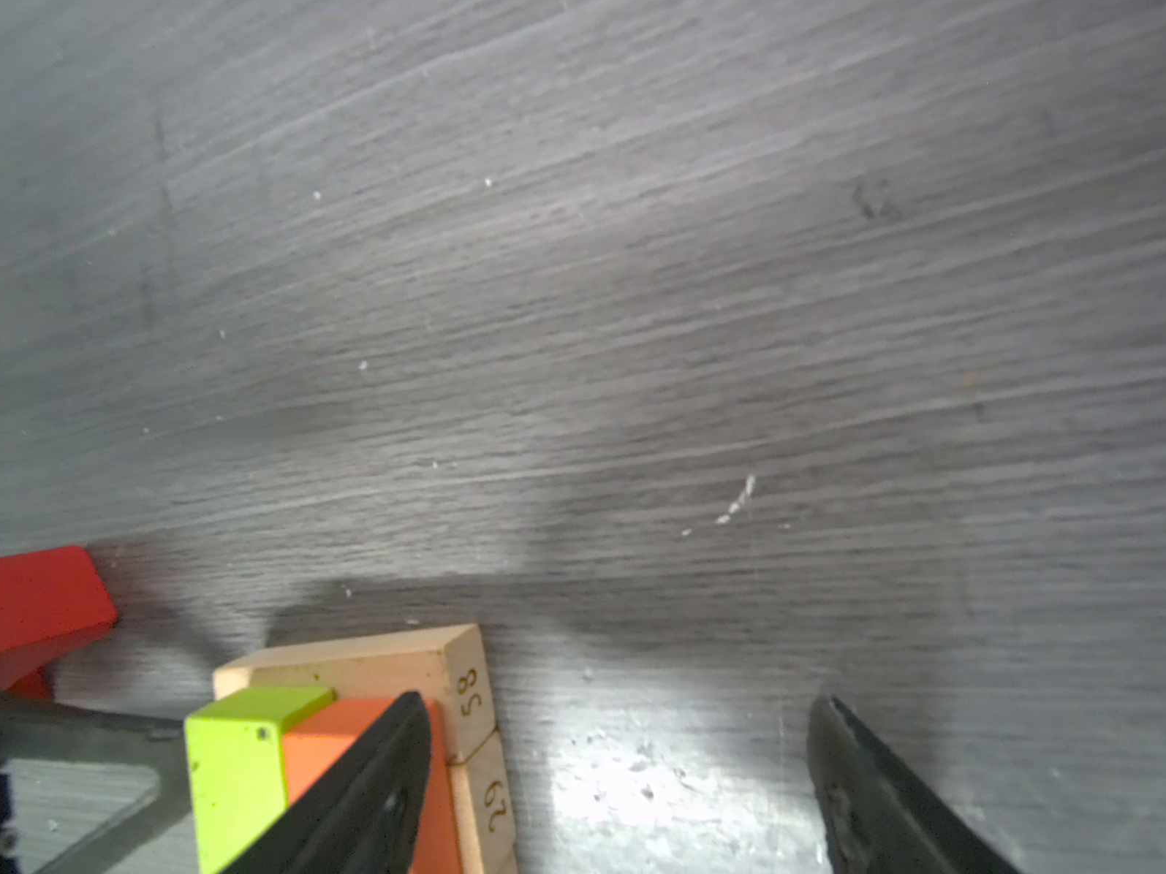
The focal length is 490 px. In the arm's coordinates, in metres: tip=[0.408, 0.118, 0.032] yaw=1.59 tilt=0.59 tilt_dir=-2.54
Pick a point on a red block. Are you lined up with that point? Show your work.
Red block: at (50, 583)
Going straight down, the gripper lands at: (644, 679)
Gap right in the image ≈ -0.196 m
Gap up in the image ≈ 0.008 m
Image right, in the arm's axes = (cos(yaw), sin(yaw)) = (cos(1.59), sin(1.59)) = (-0.019, 1.000)
Image up, in the arm's axes = (-sin(yaw), cos(yaw)) = (-1.000, -0.019)
Move = gap right × image right + gap up × image up = -0.196 × (-0.019, 1.000) + 0.008 × (-1.000, -0.019) = (-0.004, -0.196) m
Target = tip + move = (0.408, 0.118) + (-0.004, -0.196) = (0.404, -0.078) m
Length of the move = √((-0.004)² + (-0.196)²) = 0.196 m
Lined up (within 0.02 m)? 0.196 ≥ 0.02, so no
